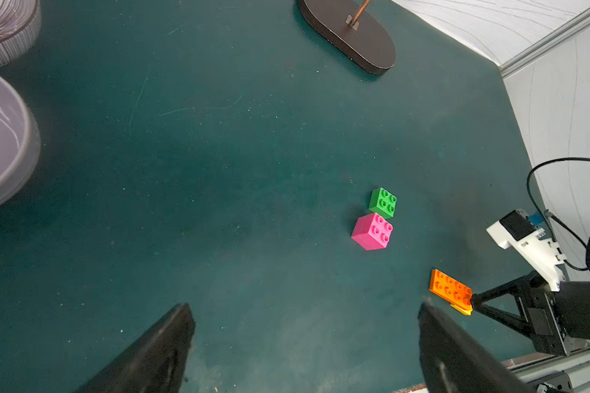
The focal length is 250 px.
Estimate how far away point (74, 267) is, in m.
0.21
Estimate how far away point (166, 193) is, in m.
0.26
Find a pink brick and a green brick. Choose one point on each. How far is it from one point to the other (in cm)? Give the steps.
Pink brick: pixel (371, 230), depth: about 31.1 cm
Green brick: pixel (384, 200), depth: about 35.6 cm
Offset across the image: about 4.4 cm
Depth offset = 35.6 - 31.1 = 4.5 cm
Straight-line distance = sqrt(offset across the image^2 + depth offset^2) = sqrt(4.4^2 + 4.5^2) = 6.3 cm
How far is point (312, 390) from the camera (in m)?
0.26
